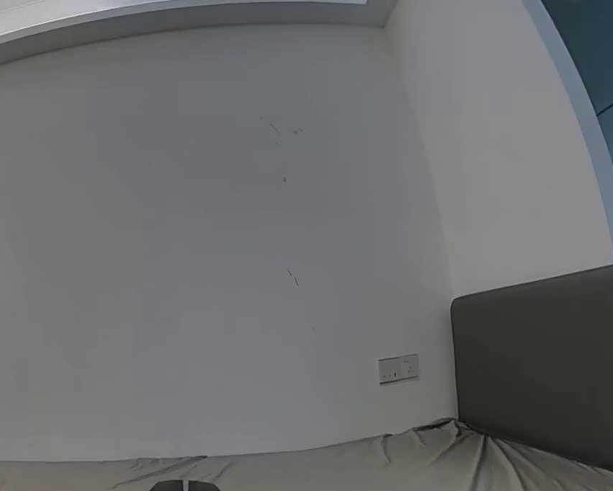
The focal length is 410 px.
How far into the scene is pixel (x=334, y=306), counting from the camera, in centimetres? 157.9 centimetres
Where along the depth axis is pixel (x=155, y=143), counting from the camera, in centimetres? 157.7 centimetres
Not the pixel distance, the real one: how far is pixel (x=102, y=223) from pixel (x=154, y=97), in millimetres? 607 millimetres
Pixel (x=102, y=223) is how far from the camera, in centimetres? 145.3 centimetres
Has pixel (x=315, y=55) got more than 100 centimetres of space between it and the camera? yes
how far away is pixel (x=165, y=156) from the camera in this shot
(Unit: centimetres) 157.1 centimetres
